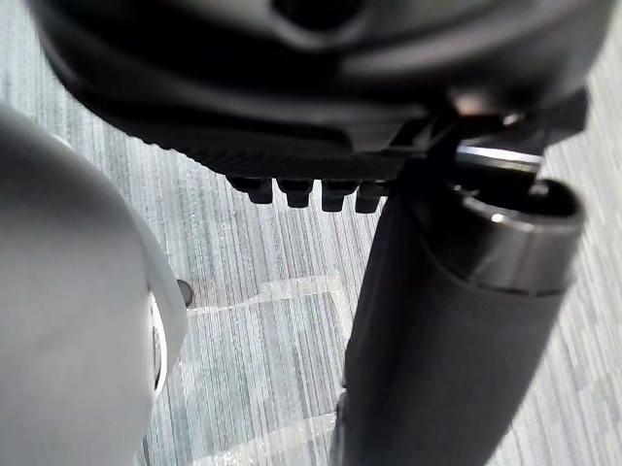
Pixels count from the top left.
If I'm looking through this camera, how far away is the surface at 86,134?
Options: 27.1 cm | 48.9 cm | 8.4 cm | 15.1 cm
48.9 cm
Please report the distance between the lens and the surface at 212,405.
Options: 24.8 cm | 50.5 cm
50.5 cm
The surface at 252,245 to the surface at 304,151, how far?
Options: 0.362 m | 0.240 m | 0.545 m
0.545 m
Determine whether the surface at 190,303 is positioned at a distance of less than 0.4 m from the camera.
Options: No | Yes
No
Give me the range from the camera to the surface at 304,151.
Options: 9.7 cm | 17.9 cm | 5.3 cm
5.3 cm
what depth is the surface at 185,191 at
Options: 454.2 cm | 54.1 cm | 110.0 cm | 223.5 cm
54.1 cm
